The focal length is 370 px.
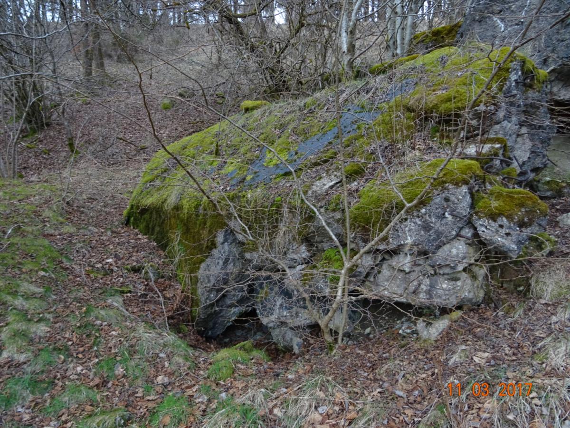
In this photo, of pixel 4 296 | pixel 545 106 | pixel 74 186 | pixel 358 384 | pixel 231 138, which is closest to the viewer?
pixel 358 384

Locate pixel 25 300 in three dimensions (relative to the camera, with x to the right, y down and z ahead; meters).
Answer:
(-2.92, 0.97, 4.11)

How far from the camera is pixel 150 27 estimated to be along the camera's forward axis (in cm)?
1145

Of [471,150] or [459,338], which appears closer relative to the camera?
[459,338]

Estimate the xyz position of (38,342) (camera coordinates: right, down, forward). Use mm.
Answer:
(-2546, 1328, 3773)

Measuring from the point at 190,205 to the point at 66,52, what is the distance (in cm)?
668

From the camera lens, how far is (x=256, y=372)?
156 inches

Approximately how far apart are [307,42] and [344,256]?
5456 mm

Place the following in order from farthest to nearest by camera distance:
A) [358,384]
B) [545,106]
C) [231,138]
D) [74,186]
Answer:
[74,186] → [231,138] → [545,106] → [358,384]

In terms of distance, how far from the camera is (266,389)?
3547mm

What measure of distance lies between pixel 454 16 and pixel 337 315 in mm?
8211

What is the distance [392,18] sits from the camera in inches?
291

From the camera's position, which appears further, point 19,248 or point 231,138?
point 231,138

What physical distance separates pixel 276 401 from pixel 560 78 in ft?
19.3

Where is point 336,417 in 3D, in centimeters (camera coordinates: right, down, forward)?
(43, 172, 309)

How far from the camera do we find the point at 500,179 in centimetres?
416

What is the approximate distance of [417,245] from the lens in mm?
3740

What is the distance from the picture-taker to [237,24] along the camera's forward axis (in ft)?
26.2

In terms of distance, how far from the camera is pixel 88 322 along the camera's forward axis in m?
4.18

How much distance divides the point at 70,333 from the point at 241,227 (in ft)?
7.41

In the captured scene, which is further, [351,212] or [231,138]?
[231,138]

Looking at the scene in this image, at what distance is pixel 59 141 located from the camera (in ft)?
38.6

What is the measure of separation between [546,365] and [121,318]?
170 inches
